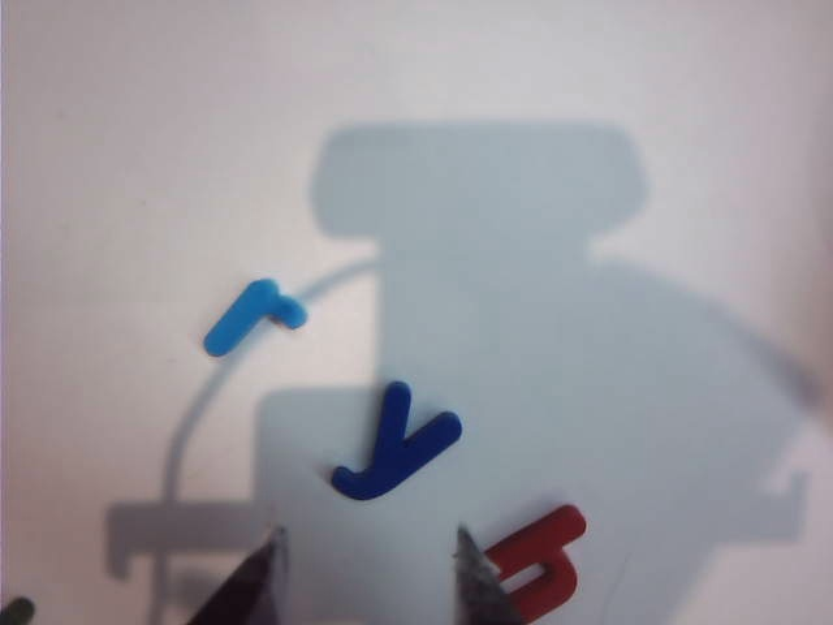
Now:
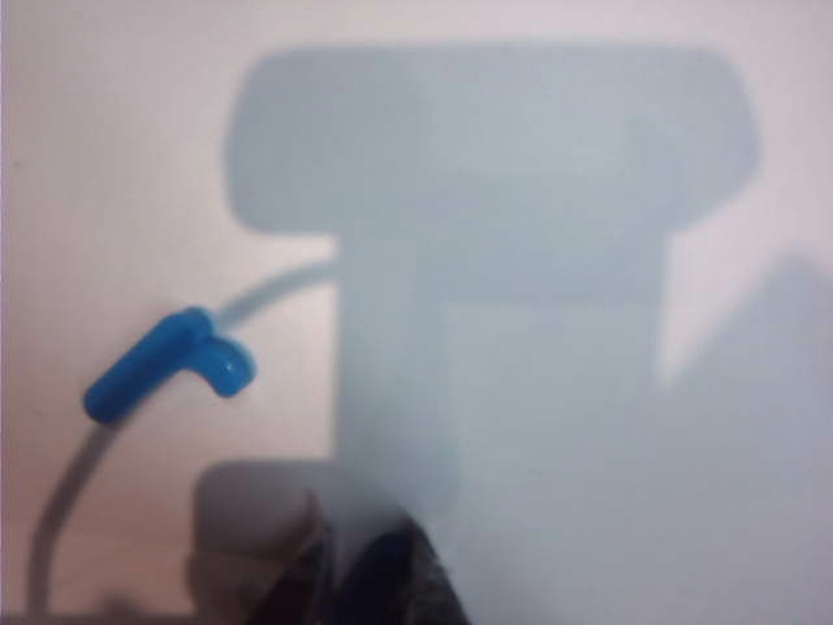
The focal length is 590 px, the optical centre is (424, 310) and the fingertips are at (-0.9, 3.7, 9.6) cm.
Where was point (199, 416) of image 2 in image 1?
[282, 357]
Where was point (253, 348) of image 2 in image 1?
[312, 309]
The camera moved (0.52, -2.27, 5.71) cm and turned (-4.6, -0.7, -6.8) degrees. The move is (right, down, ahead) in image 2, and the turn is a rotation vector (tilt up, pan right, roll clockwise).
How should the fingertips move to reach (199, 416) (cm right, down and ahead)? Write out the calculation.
In image 1: (282, 357)
Lens distortion: small
Corrected for the turn = (282, 357) rotated by (4.6, 0.7, 6.8) degrees = (288, 293)
Parallax in y = 293 - 416 = -123 px
Pixels from centre = 293 - 310 = -17 px
Depth = (focal length * move down - pixels from centre * move ahead) / parallax = (590 * (-2.27) - (-17) * 5.71) / (-123) = (-1339.3 - (-97.07)) / (-123) = -1242.23 / (-123) = 10.1 cm
Right of the camera = (x - centre x) * depth / focal length = (199 - 424) * 10.1 / 590 = -3.9 cm
Down from the camera = (y - centre y) * depth / focal length = (416 - 310) * 10.1 / 590 = 1.8 cm
Offset = (right, down, depth) - fingertips = (-3.9, 1.8, 10.1) - (-0.9, 3.7, 9.6) = (-3.0, -1.9, 0.5) cm
Between the fingers? maybe
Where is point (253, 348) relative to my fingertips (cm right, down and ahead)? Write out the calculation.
In image 1: (312, 309)
Lens distortion: small
Corrected for the turn = (312, 309) rotated by (4.6, 0.7, 6.8) degrees = (323, 249)
Parallax in y = 249 - 348 = -99 px
Pixels from centre = 249 - 310 = -61 px
Depth = (focal length * move down - pixels from centre * move ahead) / parallax = (590 * (-2.27) - (-61) * 5.71) / (-99) = (-1339.3 - (-348.31)) / (-99) = -990.99 / (-99) = 10.0 cm
Right of the camera = (x - centre x) * depth / focal length = (253 - 424) * 10.0 / 590 = -2.9 cm
Down from the camera = (y - centre y) * depth / focal length = (348 - 310) * 10.0 / 590 = 0.6 cm
Offset = (right, down, depth) - fingertips = (-2.9, 0.6, 10.0) - (-0.9, 3.7, 9.6) = (-2.0, -3.1, 0.4) cm
Between the fingers? no
